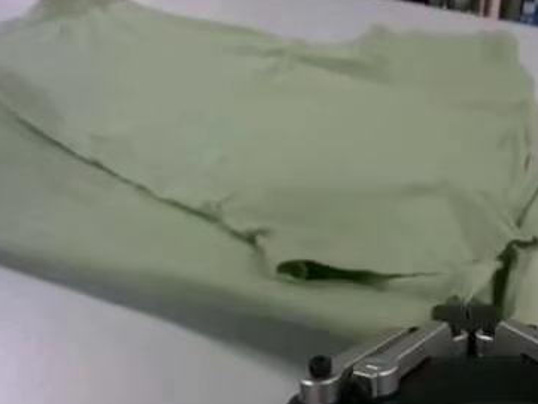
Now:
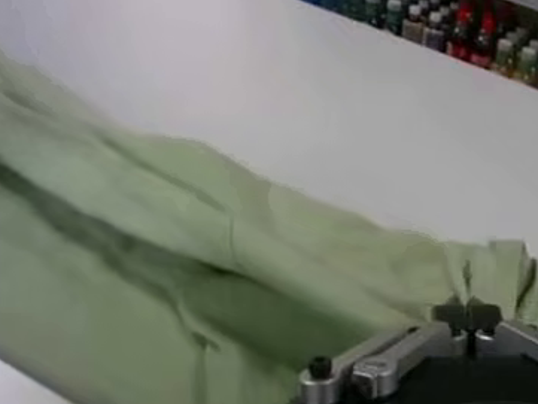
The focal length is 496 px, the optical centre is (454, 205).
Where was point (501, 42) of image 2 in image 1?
out of view
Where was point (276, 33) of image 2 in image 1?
[204, 2]
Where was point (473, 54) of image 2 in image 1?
hidden
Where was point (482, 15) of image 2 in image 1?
out of view
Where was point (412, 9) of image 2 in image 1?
out of view
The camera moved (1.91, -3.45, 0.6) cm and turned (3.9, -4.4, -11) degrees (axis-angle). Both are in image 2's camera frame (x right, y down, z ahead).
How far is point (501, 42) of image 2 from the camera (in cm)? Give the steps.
In image 1: out of view, so can't triangulate
Depth ≈ 133.9 cm
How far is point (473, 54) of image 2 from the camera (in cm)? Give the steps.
In image 1: hidden, so can't triangulate
Depth ≈ 138.1 cm
